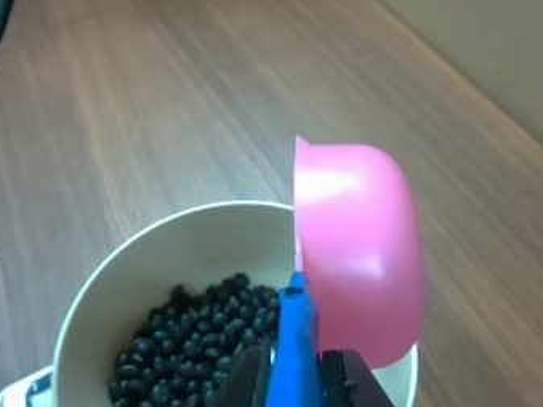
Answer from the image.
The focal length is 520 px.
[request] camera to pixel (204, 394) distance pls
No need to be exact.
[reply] 28 cm
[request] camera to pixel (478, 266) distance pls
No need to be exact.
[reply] 38 cm
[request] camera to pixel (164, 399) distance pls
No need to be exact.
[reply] 27 cm
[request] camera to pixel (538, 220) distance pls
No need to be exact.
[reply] 41 cm
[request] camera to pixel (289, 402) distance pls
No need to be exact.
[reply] 7 cm
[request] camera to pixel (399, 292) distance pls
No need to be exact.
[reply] 14 cm
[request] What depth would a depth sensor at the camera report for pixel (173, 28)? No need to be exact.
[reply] 61 cm
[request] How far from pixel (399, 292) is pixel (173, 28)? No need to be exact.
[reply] 54 cm
